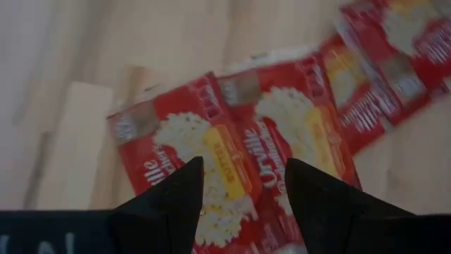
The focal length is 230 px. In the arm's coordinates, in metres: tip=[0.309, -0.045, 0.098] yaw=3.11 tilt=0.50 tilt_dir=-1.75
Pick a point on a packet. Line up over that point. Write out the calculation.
Packet: at (276, 94)
Going straight down, the gripper lands at: (231, 166)
Gap right in the image ≈ 0.043 m
Gap up in the image ≈ 0.065 m
Image right, in the arm's axes = (cos(yaw), sin(yaw)) = (cos(3.11), sin(3.11)) = (-1.000, 0.032)
Image up, in the arm's axes = (-sin(yaw), cos(yaw)) = (-0.032, -1.000)
Move = gap right · image right + gap up · image up = 0.043 · (-1.000, 0.032) + 0.065 · (-0.032, -1.000) = (-0.045, -0.064) m
New position = tip + move = (0.309, -0.045) + (-0.045, -0.064) = (0.264, -0.109) m
Length of the move = √((-0.045)² + (-0.064)²) = 0.078 m
Lined up to begin with (within 0.02 m)? 0.078 ≥ 0.02, so no
